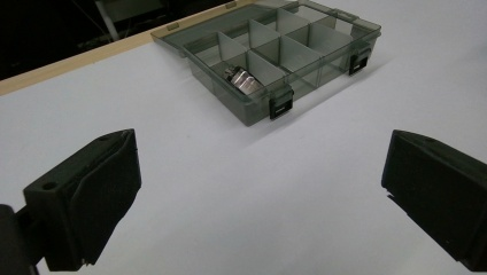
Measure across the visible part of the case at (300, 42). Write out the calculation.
True span: about 21.1 cm
Edges: (199, 79), (365, 20)
Span in pixels = sqrt((365 - 199)^2 + (79 - 20)^2) = 176 px
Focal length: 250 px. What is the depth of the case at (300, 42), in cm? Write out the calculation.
Depth = focal length * true span / span in pixels = 250 * 21.1 / 176 = 30.0 cm
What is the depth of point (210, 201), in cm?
19.9
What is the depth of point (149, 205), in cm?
20.0
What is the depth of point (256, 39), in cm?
33.0
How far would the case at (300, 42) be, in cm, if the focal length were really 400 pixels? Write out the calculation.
Depth = focal length * true span / span in pixels = 400 * 21.1 / 176 = 48.0 cm
